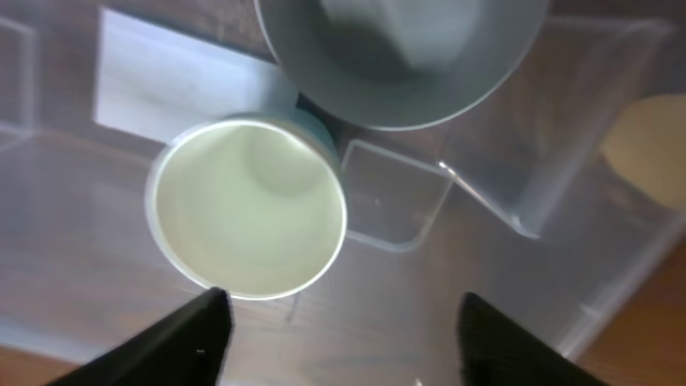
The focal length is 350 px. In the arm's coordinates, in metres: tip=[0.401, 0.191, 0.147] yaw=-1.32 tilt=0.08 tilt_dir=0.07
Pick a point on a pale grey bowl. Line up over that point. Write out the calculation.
Pale grey bowl: pixel (397, 62)
Where the gripper would land: (338, 229)
Error right in the image ~ 0.036 m
Error up in the image ~ 0.066 m
Image right, in the arm's axes = (cos(yaw), sin(yaw)) = (cos(-1.32), sin(-1.32)) = (0.248, -0.969)
Image up, in the arm's axes = (-sin(yaw), cos(yaw)) = (0.969, 0.248)
Move = error right * image right + error up * image up = 0.036 * (0.248, -0.969) + 0.066 * (0.969, 0.248) = (0.073, -0.019) m
New position = tip + move = (0.401, 0.191) + (0.073, -0.019) = (0.474, 0.172) m
Distance to move = sqrt(0.073**2 + (-0.019)**2) = 0.075 m
Lined up to begin with (within 0.02 m)? 0.075 >= 0.02, so no
